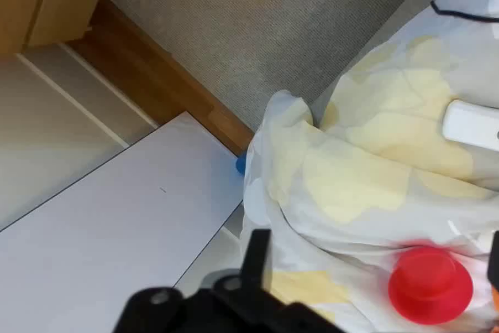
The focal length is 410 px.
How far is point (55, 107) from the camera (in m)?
1.201
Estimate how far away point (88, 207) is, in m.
0.997
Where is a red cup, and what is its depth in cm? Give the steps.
Position in the image: (430, 286)
Endpoints: (393, 270), (468, 303)
Apparent size = sqrt((468 - 393)^2 + (303 - 270)^2) = 82 px
Real size: about 11.5 cm
Distance = focal length * real size / apparent size = 410 * 11.5 / 82 = 57.5 cm
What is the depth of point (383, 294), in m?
0.633
